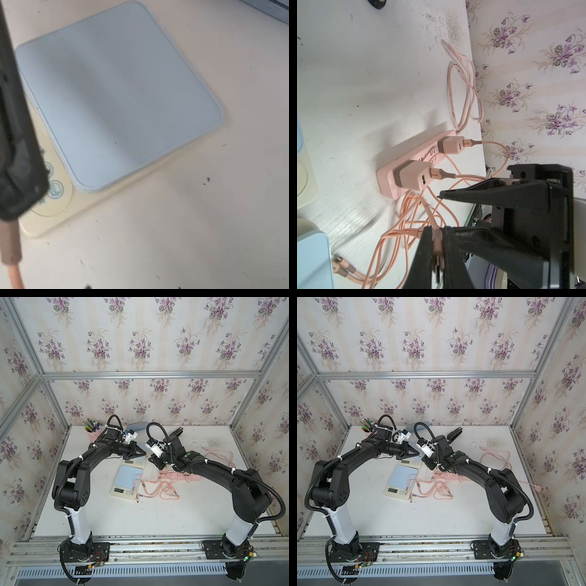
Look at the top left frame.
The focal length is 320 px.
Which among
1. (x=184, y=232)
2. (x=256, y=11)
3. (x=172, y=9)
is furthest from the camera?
(x=256, y=11)

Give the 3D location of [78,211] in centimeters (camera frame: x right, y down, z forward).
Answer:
(-4.7, 4.4, 22.4)

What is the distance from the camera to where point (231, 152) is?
12.00 inches

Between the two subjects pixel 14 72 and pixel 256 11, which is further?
pixel 256 11

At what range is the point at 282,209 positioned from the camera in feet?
0.979

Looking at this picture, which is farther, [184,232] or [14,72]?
[184,232]

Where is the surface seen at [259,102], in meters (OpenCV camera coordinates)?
(0.093, -0.036, 0.332)

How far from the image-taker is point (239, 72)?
0.338 m

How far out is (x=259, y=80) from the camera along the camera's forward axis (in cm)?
34.1

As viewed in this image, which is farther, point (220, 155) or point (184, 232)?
point (220, 155)

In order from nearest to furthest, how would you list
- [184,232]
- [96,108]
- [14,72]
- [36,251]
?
[14,72] < [36,251] < [96,108] < [184,232]

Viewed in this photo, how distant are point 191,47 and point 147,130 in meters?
0.119

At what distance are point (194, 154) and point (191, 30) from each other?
11.9 centimetres

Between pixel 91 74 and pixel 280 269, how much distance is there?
190 mm

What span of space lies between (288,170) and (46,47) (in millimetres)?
217

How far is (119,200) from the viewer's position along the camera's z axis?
0.258 meters

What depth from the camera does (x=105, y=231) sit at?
0.245 metres

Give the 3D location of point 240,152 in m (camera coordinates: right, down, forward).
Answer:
(0.072, 0.005, 0.307)

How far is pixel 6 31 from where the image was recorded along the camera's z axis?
0.064 meters

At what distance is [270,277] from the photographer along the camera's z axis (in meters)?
0.274

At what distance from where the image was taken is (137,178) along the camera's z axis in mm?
270

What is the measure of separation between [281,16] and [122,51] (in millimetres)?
175

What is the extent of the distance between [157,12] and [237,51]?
3.23 inches
